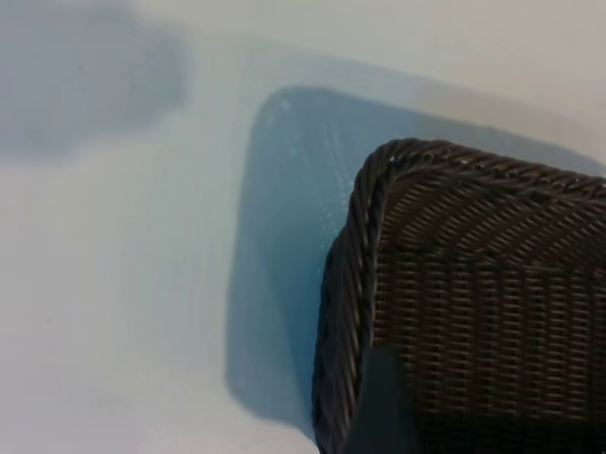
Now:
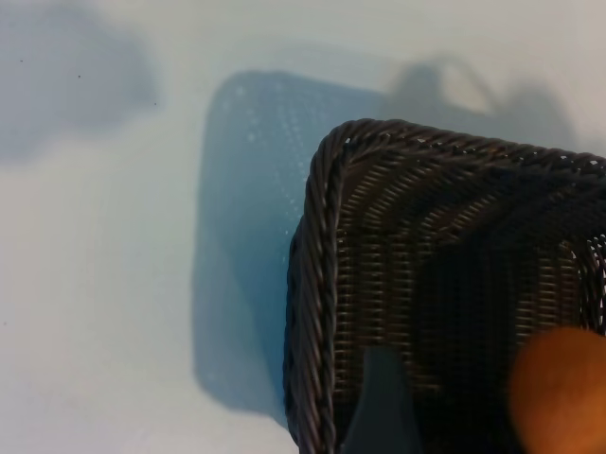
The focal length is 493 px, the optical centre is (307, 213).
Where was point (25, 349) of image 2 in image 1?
[68, 344]
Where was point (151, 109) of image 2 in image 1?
[200, 119]
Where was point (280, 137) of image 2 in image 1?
[321, 152]
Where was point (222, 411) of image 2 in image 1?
[251, 419]
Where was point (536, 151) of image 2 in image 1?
[578, 178]
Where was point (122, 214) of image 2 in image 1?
[166, 219]
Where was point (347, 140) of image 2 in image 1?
[392, 158]
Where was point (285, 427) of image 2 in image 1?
[312, 438]
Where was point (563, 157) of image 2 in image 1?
[604, 185]
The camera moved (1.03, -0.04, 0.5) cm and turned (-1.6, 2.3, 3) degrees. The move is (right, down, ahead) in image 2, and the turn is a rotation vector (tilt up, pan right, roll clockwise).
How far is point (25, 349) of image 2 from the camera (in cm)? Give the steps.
Match in image 1: (68, 344)
Lens distortion: small
Corrected for the turn = (68, 344) rotated by (1.6, -2.3, -3) degrees = (52, 345)
Parallax in x = 52 - 25 = 27 px
Pixels from centre = 52 - 307 = -255 px
Depth = (focal length * move right - pixels from centre * move ahead) / parallax = (493 * 1.03 - (-255) * 0.5) / 27 = (507.79 - (-127.5)) / 27 = 635.29 / 27 = 23.5 cm
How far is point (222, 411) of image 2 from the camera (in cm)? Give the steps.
Match in image 1: (251, 419)
Lens distortion: small
Corrected for the turn = (251, 419) rotated by (1.6, -2.3, -3) degrees = (242, 407)
Parallax in x = 242 - 222 = 20 px
Pixels from centre = 242 - 307 = -65 px
Depth = (focal length * move right - pixels from centre * move ahead) / parallax = (493 * 1.03 - (-65) * 0.5) / 20 = (507.79 - (-32.5)) / 20 = 540.29 / 20 = 27.0 cm
